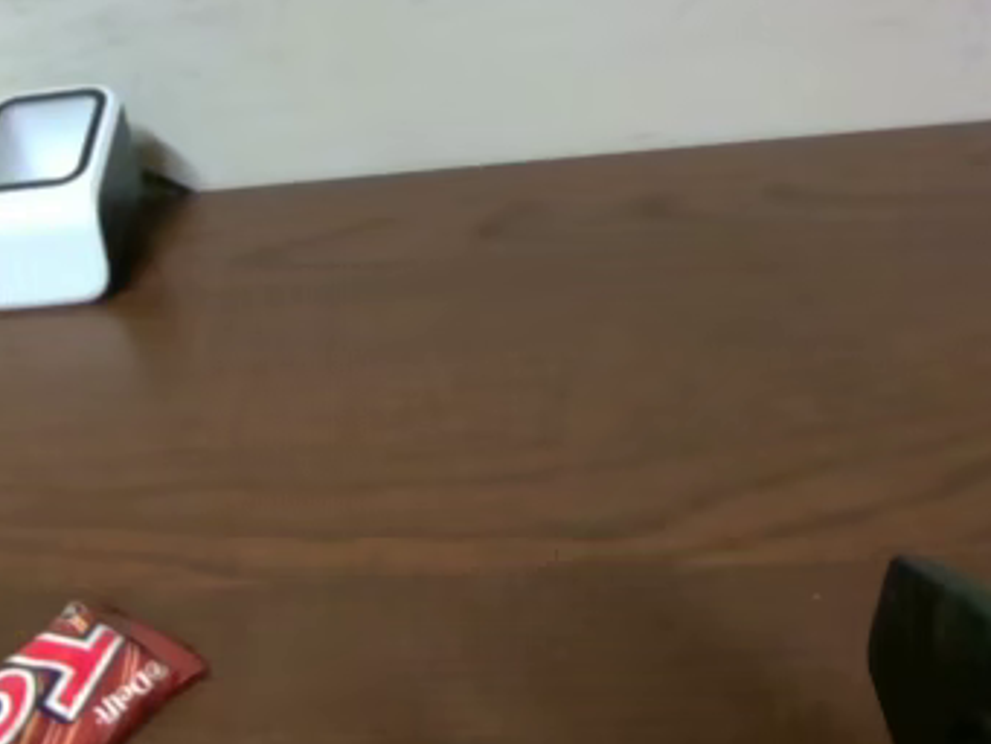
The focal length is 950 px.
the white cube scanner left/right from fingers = Left: 17.2 centimeters
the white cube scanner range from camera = 47.4 centimeters
